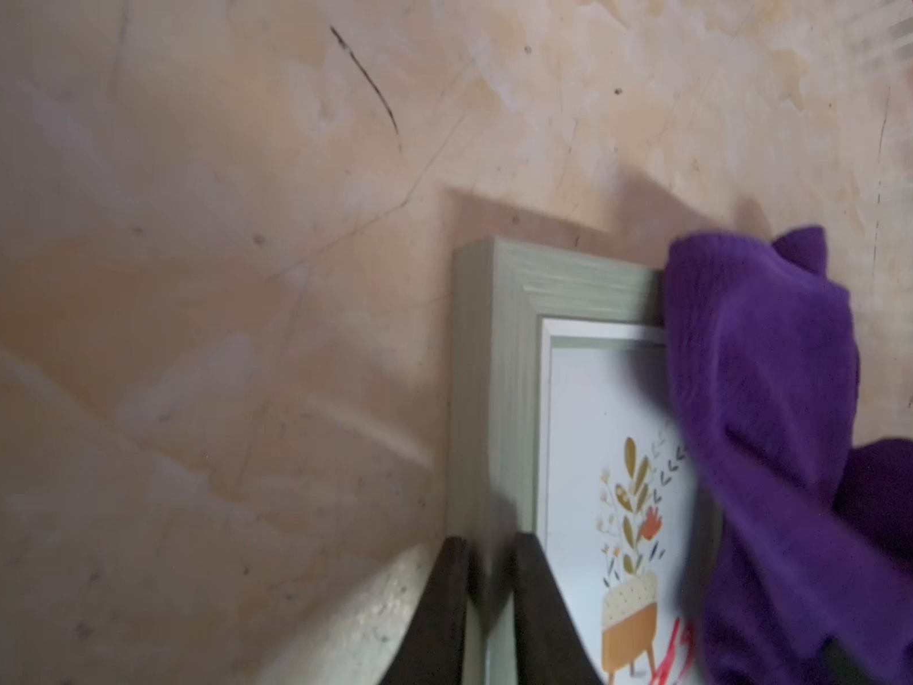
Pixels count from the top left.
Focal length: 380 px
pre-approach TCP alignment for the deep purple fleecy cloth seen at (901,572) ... 4.3 in right, then 0.4 in down
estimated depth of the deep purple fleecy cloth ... 4.0 in
